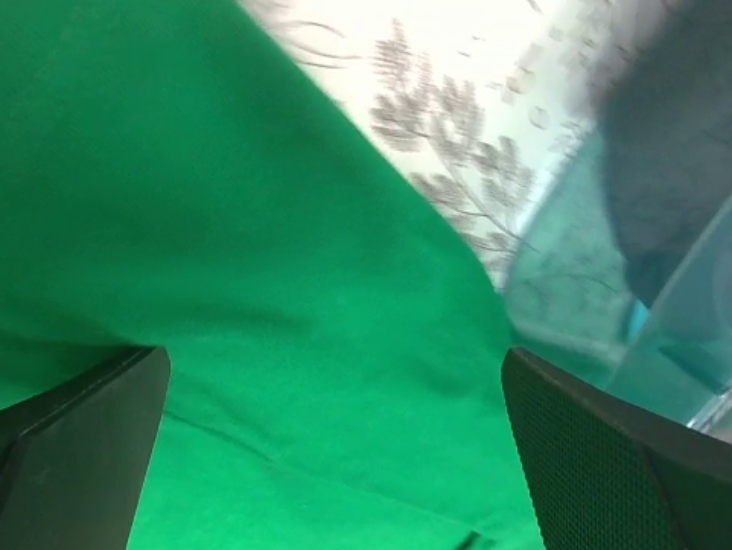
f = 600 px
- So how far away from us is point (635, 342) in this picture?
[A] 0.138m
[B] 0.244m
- [A]
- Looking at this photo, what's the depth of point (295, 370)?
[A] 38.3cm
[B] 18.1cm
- [B]
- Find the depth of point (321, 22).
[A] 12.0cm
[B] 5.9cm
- [A]
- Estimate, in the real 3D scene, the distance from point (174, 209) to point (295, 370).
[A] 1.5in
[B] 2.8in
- [B]
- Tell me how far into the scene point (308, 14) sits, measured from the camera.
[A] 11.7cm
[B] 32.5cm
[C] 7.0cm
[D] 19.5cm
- [A]
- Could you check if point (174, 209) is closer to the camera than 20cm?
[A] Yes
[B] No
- [A]
